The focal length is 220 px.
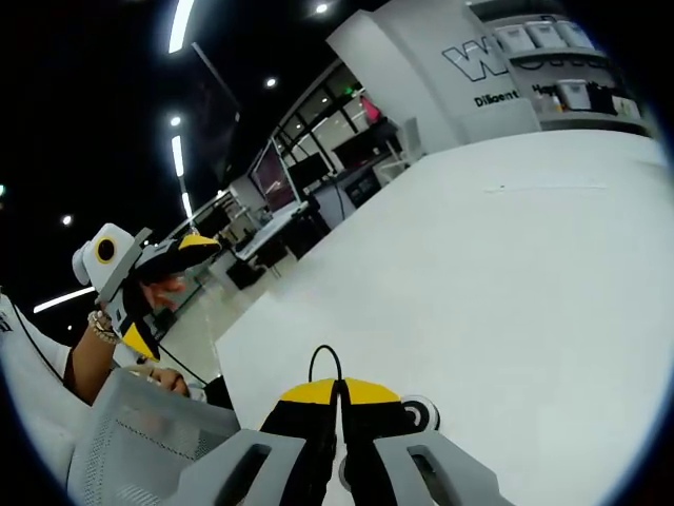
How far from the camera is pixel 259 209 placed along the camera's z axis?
4.974 meters

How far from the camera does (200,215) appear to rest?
4.551 meters

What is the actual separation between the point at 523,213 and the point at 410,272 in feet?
0.694

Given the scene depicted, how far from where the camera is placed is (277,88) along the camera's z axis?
100.21 inches

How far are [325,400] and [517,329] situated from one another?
0.174 m

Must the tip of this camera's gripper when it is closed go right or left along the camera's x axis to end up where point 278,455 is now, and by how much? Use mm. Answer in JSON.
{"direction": "left", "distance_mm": 21}

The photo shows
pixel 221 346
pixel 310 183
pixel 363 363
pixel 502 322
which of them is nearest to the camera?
pixel 502 322

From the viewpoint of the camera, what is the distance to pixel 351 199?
2138 millimetres

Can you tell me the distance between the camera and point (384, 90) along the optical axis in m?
1.771

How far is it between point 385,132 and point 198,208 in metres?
4.788

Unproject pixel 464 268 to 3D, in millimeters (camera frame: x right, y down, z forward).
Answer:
(155, 0, 246)

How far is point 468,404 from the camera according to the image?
0.409 ft

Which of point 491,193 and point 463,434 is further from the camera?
point 491,193

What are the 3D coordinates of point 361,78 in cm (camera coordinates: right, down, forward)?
(24.7, -213.1, 181.0)

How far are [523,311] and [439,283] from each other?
115 millimetres

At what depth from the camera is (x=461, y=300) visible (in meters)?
0.211

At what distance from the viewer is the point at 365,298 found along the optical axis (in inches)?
12.25

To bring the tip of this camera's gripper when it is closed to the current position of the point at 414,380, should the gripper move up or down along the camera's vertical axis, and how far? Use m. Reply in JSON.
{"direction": "down", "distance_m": 0.037}

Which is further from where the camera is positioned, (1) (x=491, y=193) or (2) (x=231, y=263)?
(2) (x=231, y=263)

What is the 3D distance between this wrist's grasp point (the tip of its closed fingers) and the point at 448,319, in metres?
0.131

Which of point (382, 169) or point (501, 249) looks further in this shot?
point (382, 169)

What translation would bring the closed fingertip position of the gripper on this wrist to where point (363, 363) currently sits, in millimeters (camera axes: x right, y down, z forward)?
(21, 38, 94)

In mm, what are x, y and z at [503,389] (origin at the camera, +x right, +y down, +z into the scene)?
(123, 91, 115)

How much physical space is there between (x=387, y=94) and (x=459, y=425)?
2.623 m

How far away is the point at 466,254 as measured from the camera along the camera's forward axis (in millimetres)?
263

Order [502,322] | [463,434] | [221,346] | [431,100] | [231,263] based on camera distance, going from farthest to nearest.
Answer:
[231,263] > [431,100] > [221,346] > [502,322] > [463,434]

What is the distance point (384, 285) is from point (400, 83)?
2.391 metres
